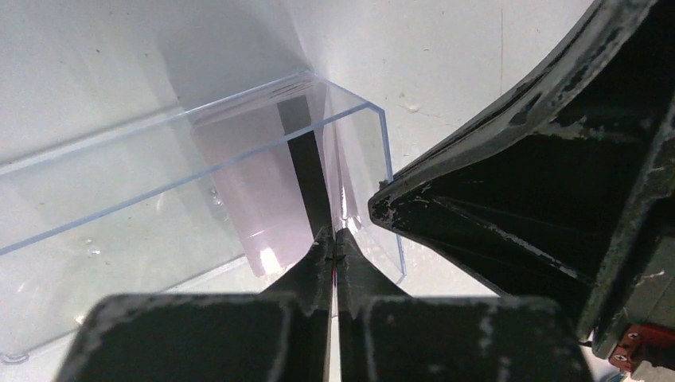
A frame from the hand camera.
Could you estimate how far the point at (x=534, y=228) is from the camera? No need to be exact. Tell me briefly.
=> The depth at the point at (x=534, y=228) is 9 centimetres.
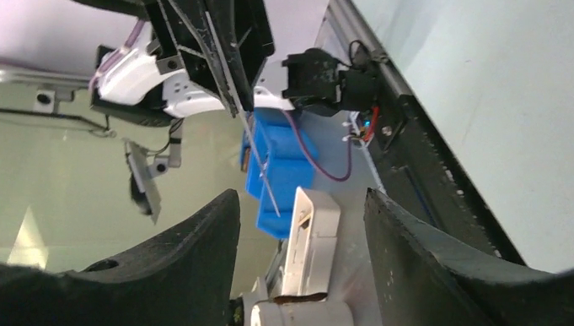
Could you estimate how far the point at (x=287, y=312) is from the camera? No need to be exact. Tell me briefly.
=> The depth at the point at (x=287, y=312) is 60 centimetres.
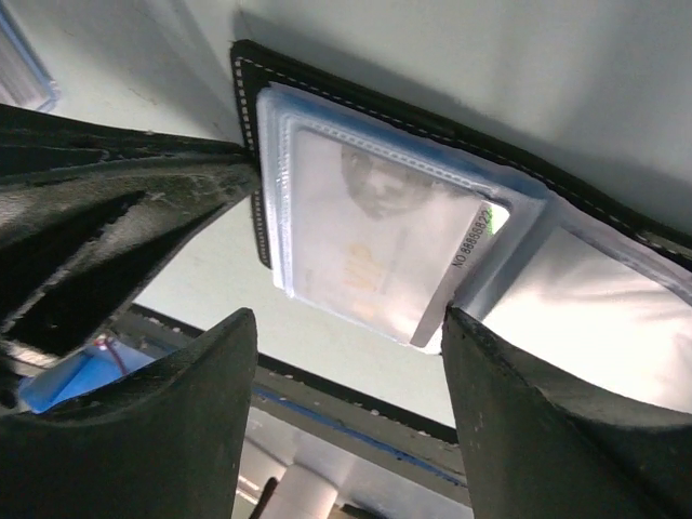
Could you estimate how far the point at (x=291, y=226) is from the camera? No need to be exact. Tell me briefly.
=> The depth at the point at (x=291, y=226) is 15 centimetres.
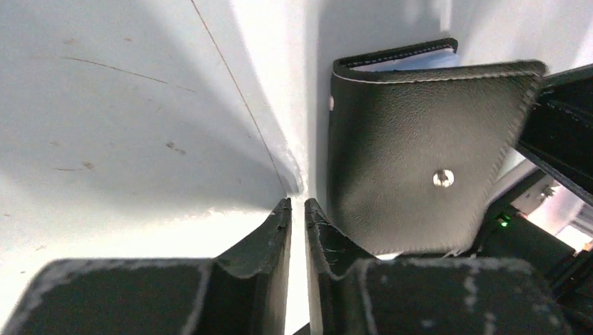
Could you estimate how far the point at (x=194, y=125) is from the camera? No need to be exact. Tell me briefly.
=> The depth at the point at (x=194, y=125) is 11 centimetres.
